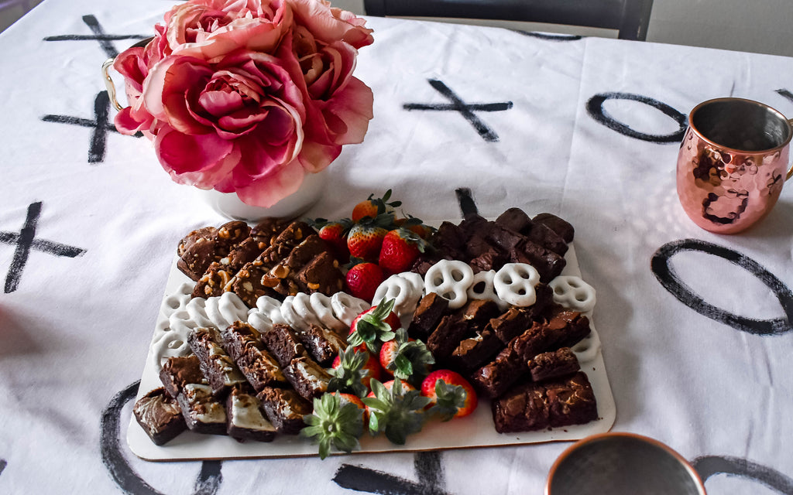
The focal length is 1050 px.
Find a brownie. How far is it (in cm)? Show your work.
Location: (252, 356)
Edges: (229, 326), (275, 386)
Size in pixels = sqrt((275 - 229)**2 + (386 - 326)**2) = 76 px
Real size ~ 5.3 cm
Distance from the camera = focal length * real size / size in pixels = 1050 * 5.3 / 76 = 73.2 cm
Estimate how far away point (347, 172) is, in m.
0.92
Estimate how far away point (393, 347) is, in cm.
71.7
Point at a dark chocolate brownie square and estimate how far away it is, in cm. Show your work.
Location: (159, 416)
Edges: (145, 395), (173, 437)
Size in pixels = sqrt((173 - 145)**2 + (437 - 395)**2) = 50 px
Real size ~ 3.4 cm
Distance from the camera = focal length * real size / size in pixels = 1050 * 3.4 / 50 = 71.4 cm
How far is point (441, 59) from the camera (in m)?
1.04
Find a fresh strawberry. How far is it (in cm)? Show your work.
Location: (395, 410)
Edges: (372, 390), (420, 431)
Size in pixels = sqrt((420 - 372)**2 + (431 - 390)**2) = 63 px
Real size ~ 4.2 cm
Distance from the camera = focal length * real size / size in pixels = 1050 * 4.2 / 63 = 70.0 cm
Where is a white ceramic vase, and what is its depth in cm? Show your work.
Location: (276, 209)
Edges: (212, 208), (322, 192)
Size in pixels = sqrt((322 - 212)**2 + (208 - 192)**2) = 111 px
Real size ~ 9.0 cm
Distance from the camera = focal length * real size / size in pixels = 1050 * 9.0 / 111 = 85.1 cm
